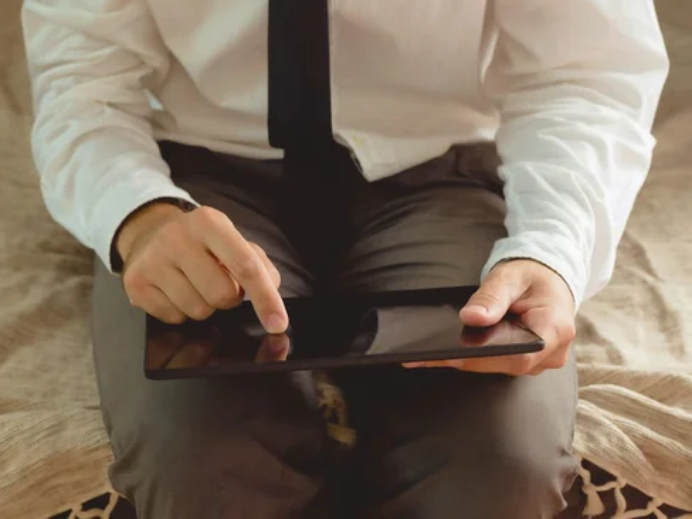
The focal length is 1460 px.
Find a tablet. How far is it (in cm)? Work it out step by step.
Location: (332, 335)
Opposite edges: (148, 349), (536, 335)
Span in pixels = √((536 - 148)² + (349 - 335)²) = 388 px
Real span ≈ 24.8 cm
Depth = focal length × real span / span in pixels = 1460 × 24.8 / 388 = 93.3 cm
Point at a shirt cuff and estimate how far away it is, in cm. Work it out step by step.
Location: (546, 257)
Opposite edges: (495, 244), (587, 271)
Span in pixels = √((587 - 495)² + (271 - 244)²) = 96 px
Real span ≈ 6.5 cm
Depth = focal length × real span / span in pixels = 1460 × 6.5 / 96 = 98.9 cm
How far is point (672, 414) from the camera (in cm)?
106.9
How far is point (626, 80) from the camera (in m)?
1.07
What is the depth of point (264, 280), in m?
0.92
